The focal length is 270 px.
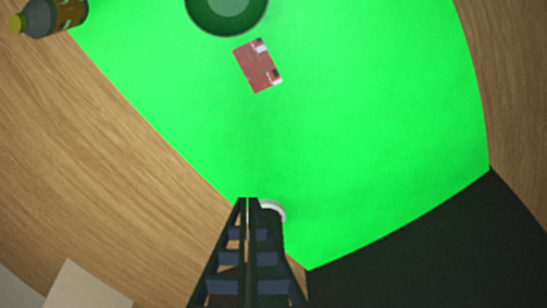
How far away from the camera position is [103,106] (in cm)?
110.1

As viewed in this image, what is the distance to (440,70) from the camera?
1.452ft

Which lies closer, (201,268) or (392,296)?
(392,296)

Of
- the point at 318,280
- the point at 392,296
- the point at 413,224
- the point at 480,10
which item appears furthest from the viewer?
the point at 480,10

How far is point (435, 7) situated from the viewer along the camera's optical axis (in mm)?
376

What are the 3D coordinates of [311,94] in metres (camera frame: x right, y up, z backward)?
(0.067, 0.104, -0.463)

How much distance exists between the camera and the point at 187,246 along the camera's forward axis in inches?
65.97

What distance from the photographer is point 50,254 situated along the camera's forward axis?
1851 millimetres

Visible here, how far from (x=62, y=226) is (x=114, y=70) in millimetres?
1935

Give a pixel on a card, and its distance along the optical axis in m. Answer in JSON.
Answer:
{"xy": [257, 65], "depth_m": 0.430}

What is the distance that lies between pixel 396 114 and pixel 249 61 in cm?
29.8

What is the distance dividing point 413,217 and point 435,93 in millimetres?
356

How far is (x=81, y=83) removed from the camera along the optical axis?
1.025 metres

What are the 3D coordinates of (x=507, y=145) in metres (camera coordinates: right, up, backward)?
(1.580, 0.028, -1.357)

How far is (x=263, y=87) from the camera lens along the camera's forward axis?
452 millimetres

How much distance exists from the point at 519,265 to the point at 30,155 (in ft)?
7.380

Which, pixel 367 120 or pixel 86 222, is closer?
pixel 367 120

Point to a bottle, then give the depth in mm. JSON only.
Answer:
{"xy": [50, 14], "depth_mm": 252}

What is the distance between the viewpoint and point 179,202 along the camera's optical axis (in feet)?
4.757
